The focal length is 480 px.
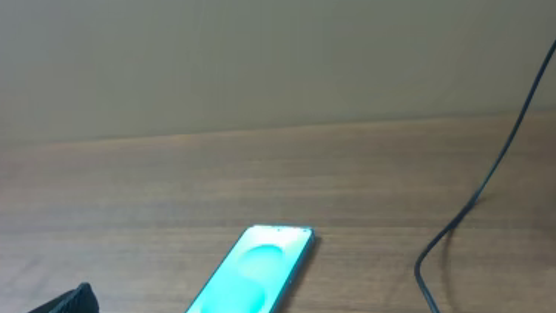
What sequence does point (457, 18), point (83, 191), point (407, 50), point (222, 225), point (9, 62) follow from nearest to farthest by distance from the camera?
point (222, 225), point (457, 18), point (407, 50), point (83, 191), point (9, 62)

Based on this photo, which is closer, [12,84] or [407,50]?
[407,50]

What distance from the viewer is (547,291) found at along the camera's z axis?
31.7 cm

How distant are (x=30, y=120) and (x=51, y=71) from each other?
108mm

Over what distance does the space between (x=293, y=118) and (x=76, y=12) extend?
33.5 centimetres

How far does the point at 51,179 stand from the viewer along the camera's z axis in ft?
2.233

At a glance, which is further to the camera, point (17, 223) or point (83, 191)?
point (83, 191)

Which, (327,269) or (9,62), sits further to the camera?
(9,62)

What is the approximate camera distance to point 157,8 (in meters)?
0.648

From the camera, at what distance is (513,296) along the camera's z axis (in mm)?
320

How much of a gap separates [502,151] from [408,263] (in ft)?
0.580

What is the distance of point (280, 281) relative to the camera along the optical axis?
377mm

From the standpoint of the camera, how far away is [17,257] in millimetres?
515

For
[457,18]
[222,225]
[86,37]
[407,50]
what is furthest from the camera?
[86,37]

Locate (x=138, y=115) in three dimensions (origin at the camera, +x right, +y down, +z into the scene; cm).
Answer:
(-20.7, -6.2, 74.3)

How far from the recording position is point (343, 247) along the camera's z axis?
1.347 ft

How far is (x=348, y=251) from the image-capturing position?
0.405m

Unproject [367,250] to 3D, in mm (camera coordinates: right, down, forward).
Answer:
(76, 79, 401)

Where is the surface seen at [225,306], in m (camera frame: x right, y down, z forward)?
(-0.038, 0.112, 0.369)

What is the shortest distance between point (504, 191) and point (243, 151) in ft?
1.071

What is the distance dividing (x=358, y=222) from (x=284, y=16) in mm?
296

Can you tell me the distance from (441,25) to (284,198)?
0.913 feet

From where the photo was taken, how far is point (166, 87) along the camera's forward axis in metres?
0.706
